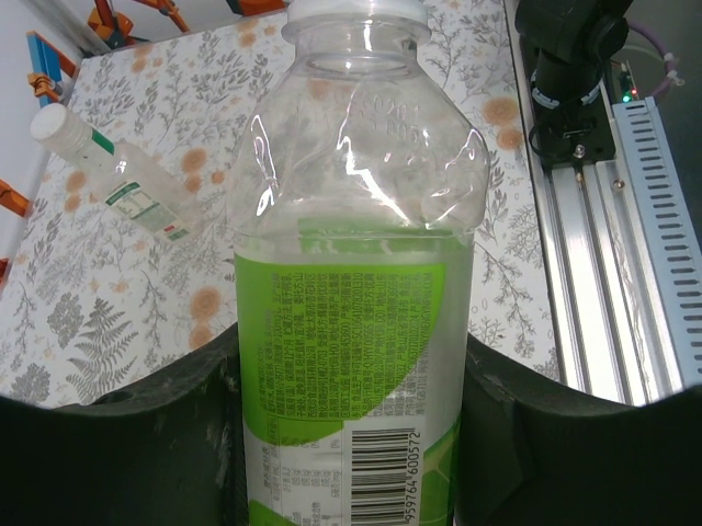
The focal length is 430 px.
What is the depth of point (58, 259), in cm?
59.4
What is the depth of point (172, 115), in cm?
64.3
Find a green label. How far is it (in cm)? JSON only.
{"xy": [351, 330], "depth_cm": 7.9}
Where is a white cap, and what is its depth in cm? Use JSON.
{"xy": [53, 124], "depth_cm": 37.1}
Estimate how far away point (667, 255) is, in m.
0.392
